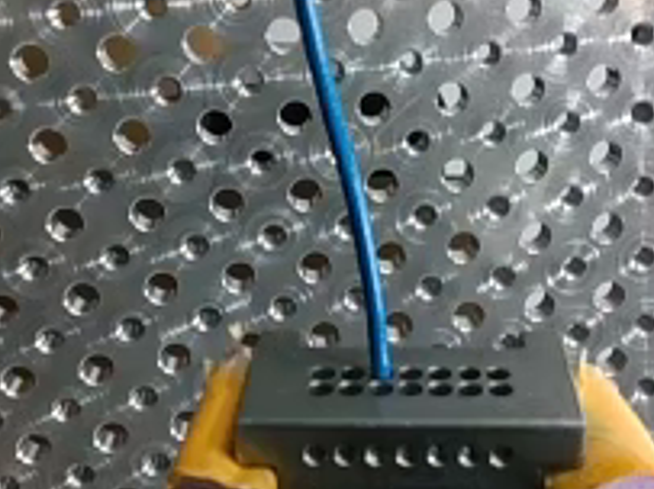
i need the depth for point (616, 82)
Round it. I'd estimate 10 inches.
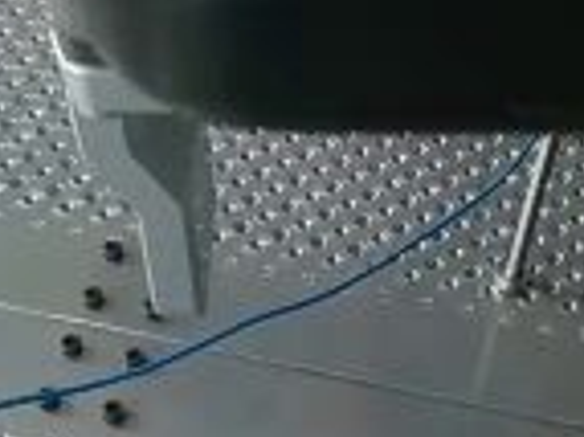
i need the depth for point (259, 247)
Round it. I'd estimate 25 inches.
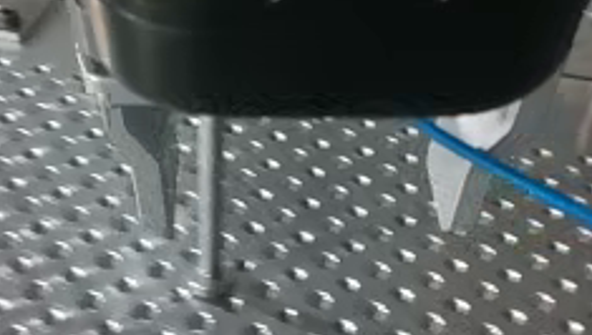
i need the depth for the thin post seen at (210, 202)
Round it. I'd estimate 10 inches.
